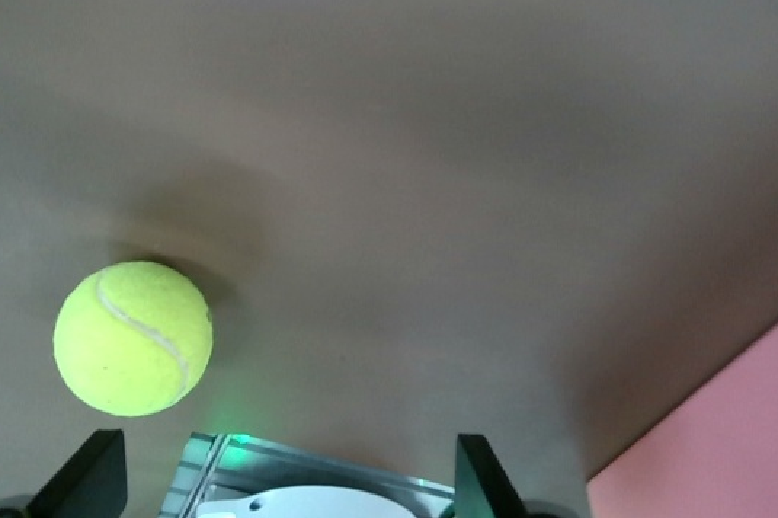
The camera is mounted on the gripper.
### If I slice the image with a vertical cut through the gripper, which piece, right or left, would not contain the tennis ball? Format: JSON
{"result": "right"}

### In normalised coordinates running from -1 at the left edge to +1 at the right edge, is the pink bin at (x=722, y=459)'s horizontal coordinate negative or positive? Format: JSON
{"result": "positive"}

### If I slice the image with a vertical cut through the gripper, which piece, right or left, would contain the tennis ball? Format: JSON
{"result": "left"}

